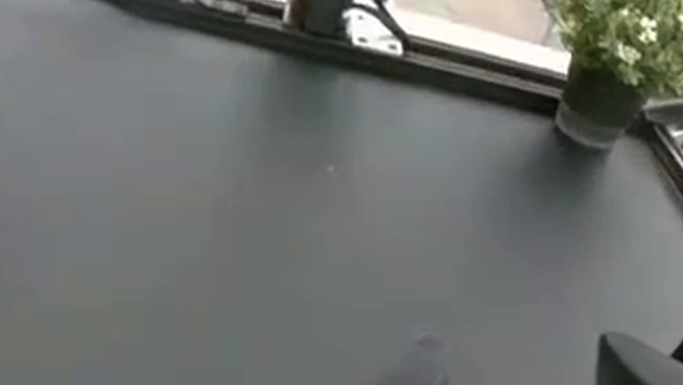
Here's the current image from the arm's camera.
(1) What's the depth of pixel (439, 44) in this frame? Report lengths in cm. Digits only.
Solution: 74.3
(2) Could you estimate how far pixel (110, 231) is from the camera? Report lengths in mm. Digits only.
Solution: 425
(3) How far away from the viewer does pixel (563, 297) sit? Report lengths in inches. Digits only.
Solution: 18.3
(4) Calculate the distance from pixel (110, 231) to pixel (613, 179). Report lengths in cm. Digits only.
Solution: 43.6
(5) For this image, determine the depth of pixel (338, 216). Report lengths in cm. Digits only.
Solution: 48.5
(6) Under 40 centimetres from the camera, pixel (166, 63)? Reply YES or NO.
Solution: NO
